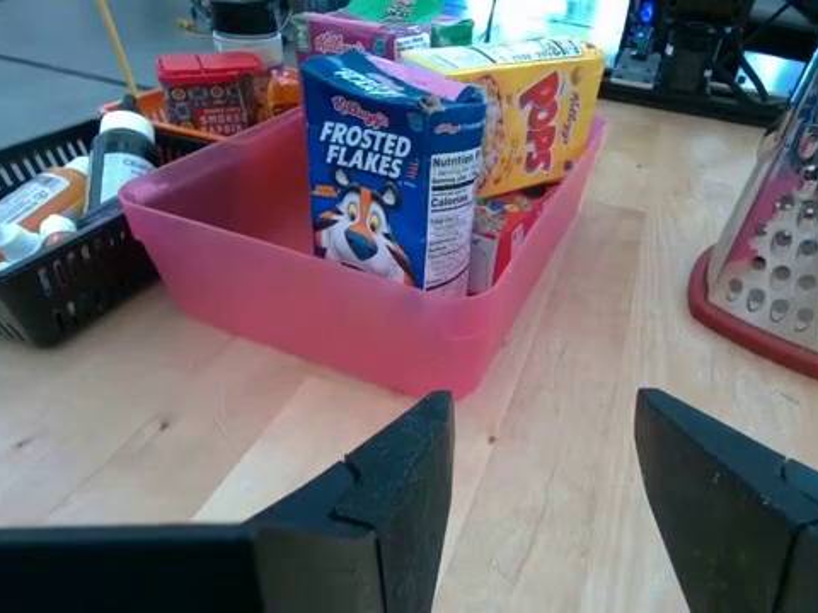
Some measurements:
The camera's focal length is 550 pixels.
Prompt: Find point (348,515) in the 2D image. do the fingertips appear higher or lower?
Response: In the 2D image, the fingertips appear higher than point (348,515).

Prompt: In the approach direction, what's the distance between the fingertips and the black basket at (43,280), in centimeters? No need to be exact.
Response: 13 centimeters from the fingertips.

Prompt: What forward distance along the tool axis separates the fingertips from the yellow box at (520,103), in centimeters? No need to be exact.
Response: Looks like 23 centimeters.

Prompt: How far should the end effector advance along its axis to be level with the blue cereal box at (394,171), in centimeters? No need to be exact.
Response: Looks like 14 centimeters.

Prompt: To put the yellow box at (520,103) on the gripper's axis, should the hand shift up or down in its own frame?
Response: In the gripper frame, pointing straight at the yellow box at (520,103) requires the gripper to move up.

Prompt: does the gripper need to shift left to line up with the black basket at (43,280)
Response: yep

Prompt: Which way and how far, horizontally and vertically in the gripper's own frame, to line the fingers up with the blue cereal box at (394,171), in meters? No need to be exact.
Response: Move 0.05 meters to the left and 0.03 meters up.

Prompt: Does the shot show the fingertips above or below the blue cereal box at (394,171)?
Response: The fingertips appear below the blue cereal box at (394,171) in the shot.

